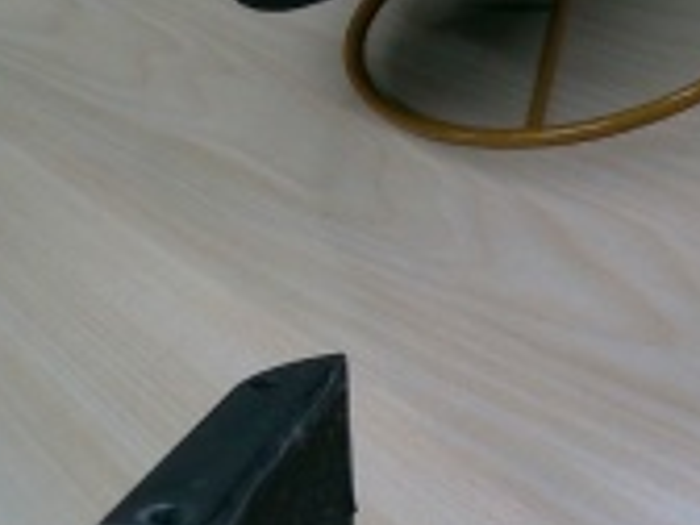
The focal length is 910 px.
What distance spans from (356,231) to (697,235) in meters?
0.099

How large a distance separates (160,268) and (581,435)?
147mm

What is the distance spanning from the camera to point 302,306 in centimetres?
25.7

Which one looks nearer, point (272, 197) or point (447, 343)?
point (447, 343)

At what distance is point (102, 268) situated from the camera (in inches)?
11.81

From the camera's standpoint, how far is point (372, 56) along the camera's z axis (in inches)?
13.33

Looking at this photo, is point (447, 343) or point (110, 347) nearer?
point (447, 343)

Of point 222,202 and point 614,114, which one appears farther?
point 222,202

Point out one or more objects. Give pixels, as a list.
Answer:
- gold wire stand (572,22)

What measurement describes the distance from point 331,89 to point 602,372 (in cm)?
16.4

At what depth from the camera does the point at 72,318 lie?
287 millimetres

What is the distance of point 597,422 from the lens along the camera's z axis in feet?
0.642

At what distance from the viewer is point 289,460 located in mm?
80

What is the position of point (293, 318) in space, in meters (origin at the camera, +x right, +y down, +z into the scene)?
(-0.014, 0.016, 0.254)

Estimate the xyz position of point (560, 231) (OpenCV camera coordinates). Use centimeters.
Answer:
(5.7, -0.9, 24.2)

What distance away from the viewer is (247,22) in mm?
384

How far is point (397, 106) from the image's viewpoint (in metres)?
0.304

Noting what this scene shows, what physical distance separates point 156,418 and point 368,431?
0.059 metres
